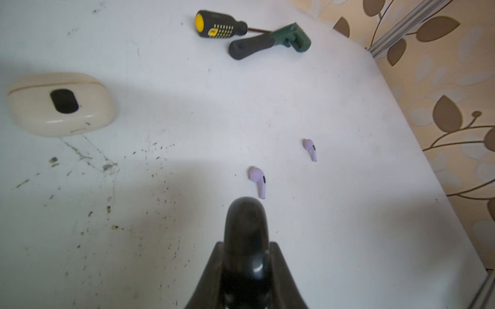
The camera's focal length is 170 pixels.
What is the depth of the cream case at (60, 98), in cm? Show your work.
Actual span ~ 4.6 cm
Edges: (58, 73), (65, 135)
Apparent span = sqrt((65 - 58)**2 + (135 - 73)**2) = 62 px
Distance = focal length * actual span / apparent span = 170 * 4.6 / 62 = 12.6 cm
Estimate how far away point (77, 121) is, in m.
0.125
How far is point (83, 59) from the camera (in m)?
0.161
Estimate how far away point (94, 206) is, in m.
0.127
